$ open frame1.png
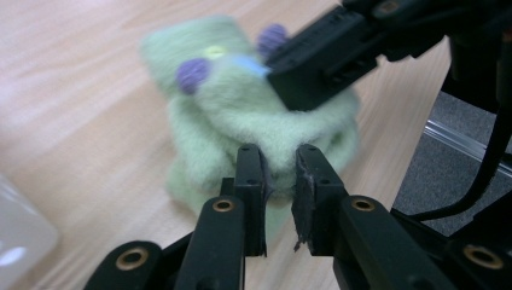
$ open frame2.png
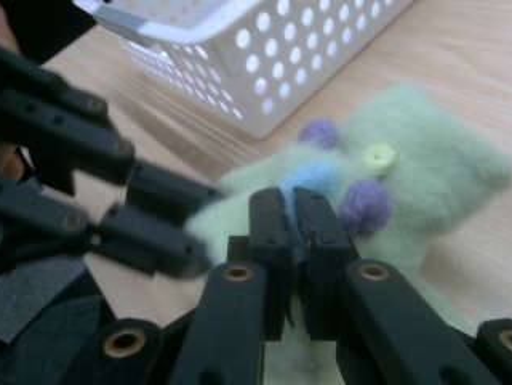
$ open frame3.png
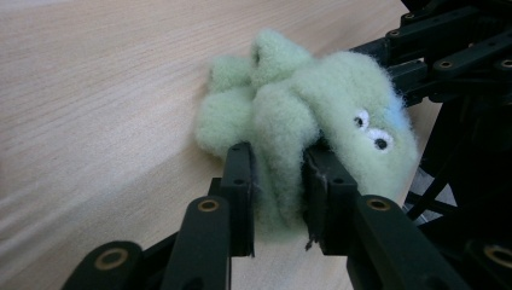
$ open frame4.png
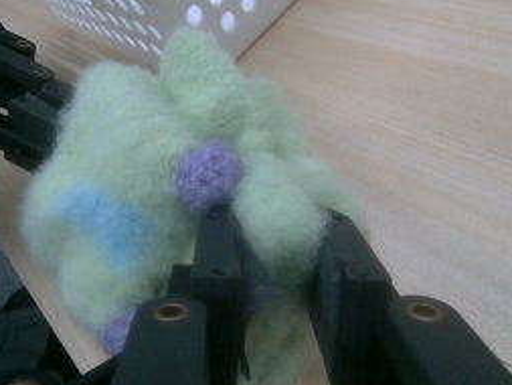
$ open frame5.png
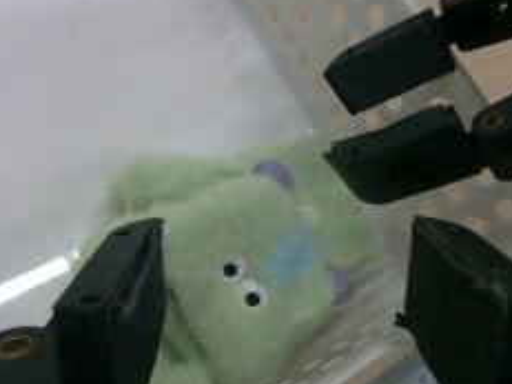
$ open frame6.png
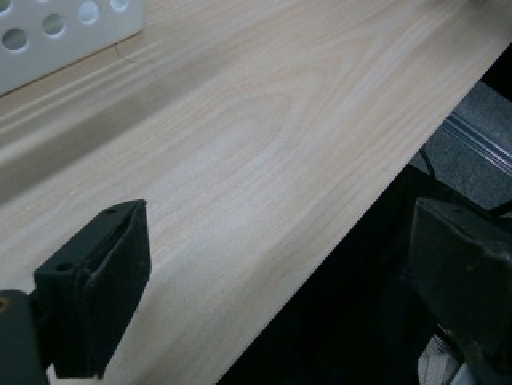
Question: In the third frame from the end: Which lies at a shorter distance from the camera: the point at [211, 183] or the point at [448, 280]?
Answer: The point at [211, 183]

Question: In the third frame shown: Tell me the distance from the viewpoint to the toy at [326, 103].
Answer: 99 mm

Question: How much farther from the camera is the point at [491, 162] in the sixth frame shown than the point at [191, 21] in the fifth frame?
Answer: 776 mm

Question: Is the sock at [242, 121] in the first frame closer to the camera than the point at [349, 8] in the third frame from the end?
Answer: Yes

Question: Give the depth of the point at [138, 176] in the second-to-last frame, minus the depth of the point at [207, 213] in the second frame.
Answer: 53 mm

